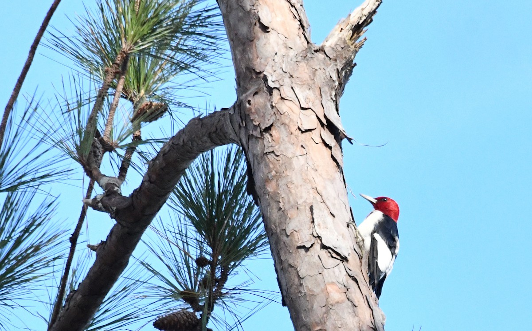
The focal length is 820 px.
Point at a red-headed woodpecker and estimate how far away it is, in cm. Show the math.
Location: (380, 240)
Edges: (377, 297), (382, 196)
Apparent size = sqrt((382 - 377)^2 + (297 - 196)^2) = 101 px
Real size: about 20.5 cm
Depth = focal length * real size / apparent size = 820 * 20.5 / 101 = 166.4 cm
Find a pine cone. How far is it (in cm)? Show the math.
Location: (150, 111)
Edges: (131, 119), (167, 106)
Apparent size = sqrt((167 - 131)^2 + (119 - 106)^2) = 38 px
Real size: about 7.1 cm
Depth = focal length * real size / apparent size = 820 * 7.1 / 38 = 153.2 cm
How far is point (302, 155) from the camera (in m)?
1.11
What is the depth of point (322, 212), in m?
1.08
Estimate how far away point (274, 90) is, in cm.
115.0
